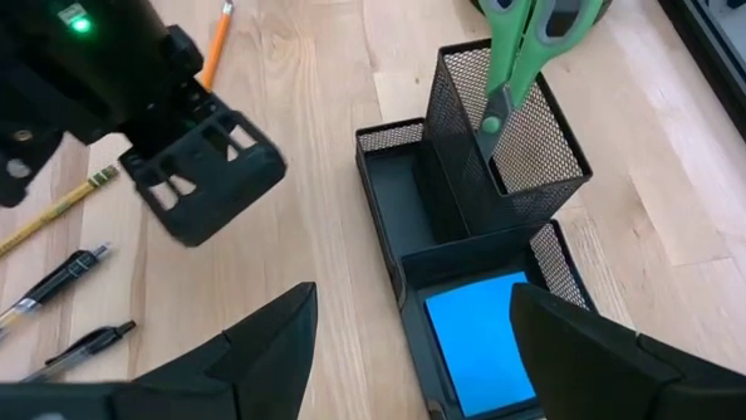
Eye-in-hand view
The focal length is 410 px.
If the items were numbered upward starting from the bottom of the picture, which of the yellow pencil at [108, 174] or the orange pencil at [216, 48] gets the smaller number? The yellow pencil.
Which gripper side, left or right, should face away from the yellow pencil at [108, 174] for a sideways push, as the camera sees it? Right.
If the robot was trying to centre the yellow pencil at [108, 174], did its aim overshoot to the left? No.
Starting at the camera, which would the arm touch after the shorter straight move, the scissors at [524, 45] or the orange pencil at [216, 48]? The scissors.
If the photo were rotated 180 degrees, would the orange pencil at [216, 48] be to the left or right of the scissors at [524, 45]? Right.
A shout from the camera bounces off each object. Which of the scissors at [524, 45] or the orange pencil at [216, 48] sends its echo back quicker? The scissors.
